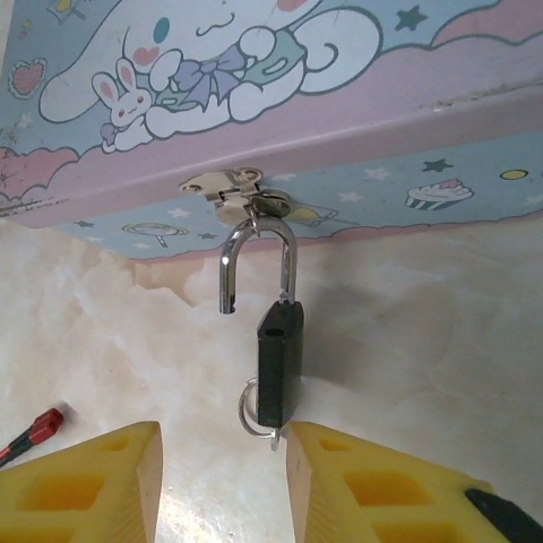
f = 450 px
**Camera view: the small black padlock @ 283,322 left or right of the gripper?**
right

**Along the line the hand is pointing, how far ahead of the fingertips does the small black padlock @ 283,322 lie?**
roughly 1.7 inches

